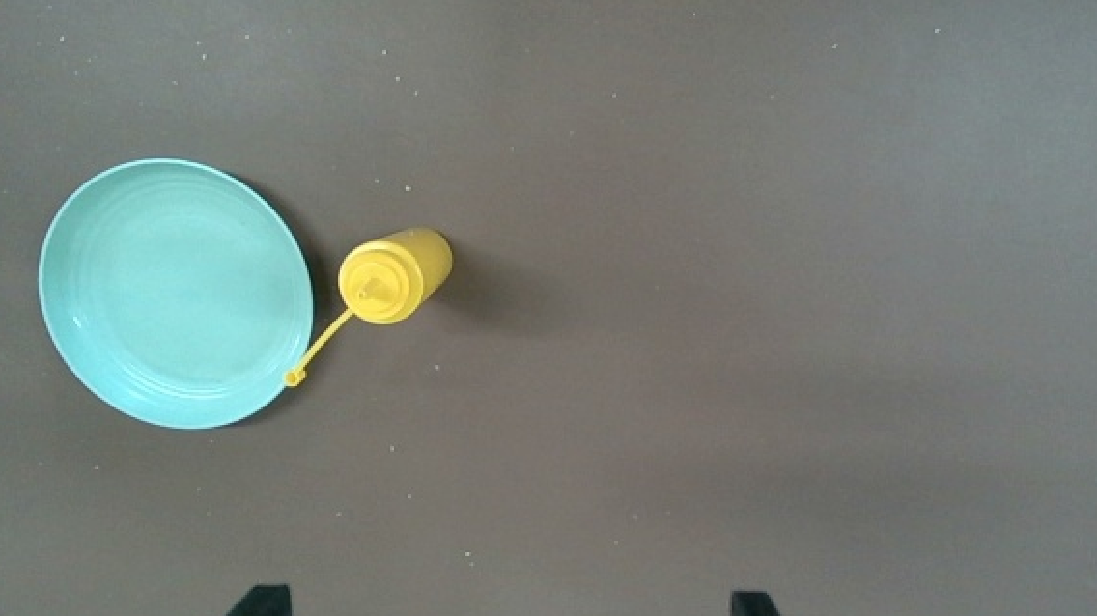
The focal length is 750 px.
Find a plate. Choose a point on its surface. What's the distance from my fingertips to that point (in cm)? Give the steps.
Where the fingertips would meet: pixel (517, 607), depth ≈ 16.4 cm
Plate: pixel (172, 275), depth ≈ 55.5 cm
Forward = object depth - fingertip depth = 55.5 - 16.4 = 39.1 cm
Right of the fingertips ≈ -28.3 cm
Down from the fingertips ≈ -10.5 cm
Straight-line distance = √(forward² + right² + down²) = √(39.1² + (-28.3)² + (-10.5)²) = 49.4 cm
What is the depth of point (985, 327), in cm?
57.1
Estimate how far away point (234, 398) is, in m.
0.564
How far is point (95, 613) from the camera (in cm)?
61.9
